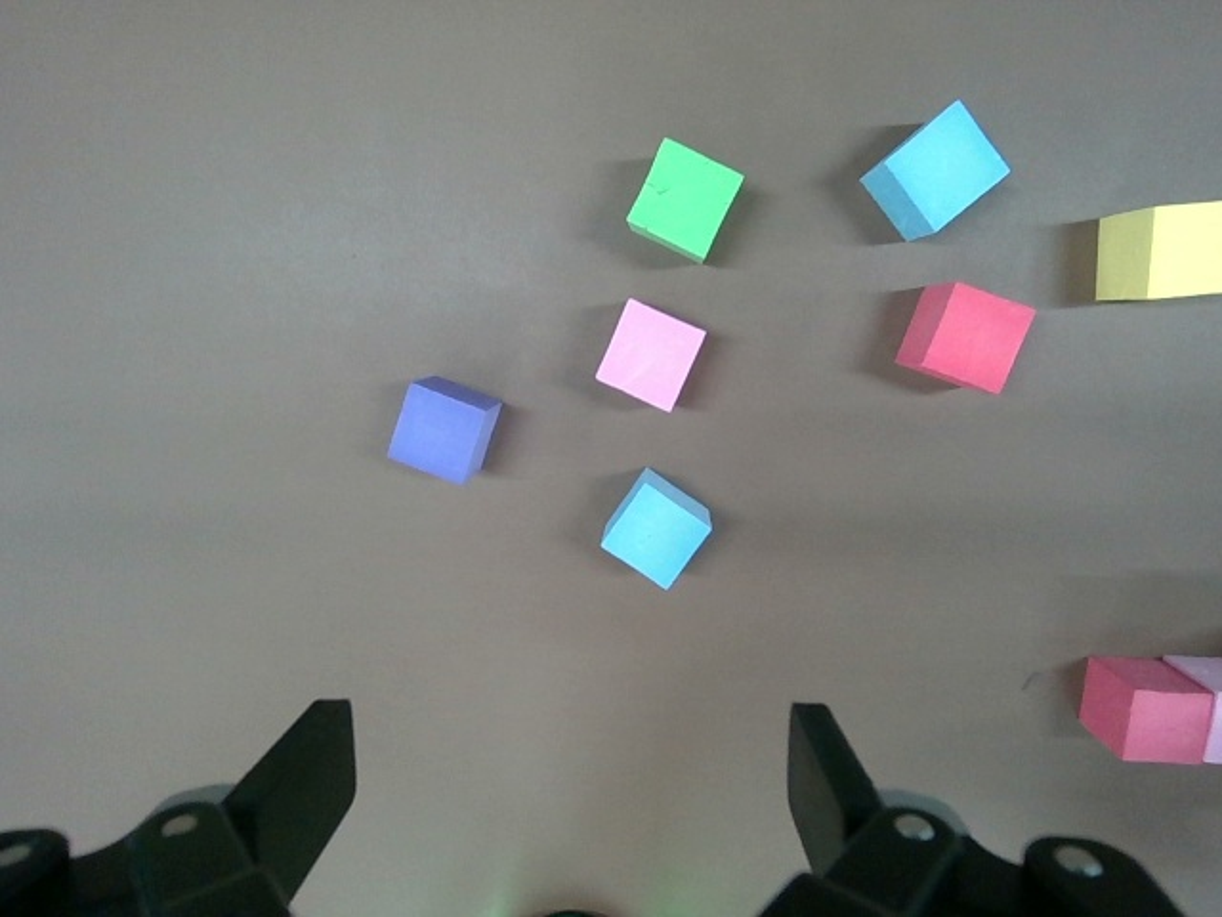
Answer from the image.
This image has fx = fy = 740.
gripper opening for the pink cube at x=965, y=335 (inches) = 2.9
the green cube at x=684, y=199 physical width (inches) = 2.2
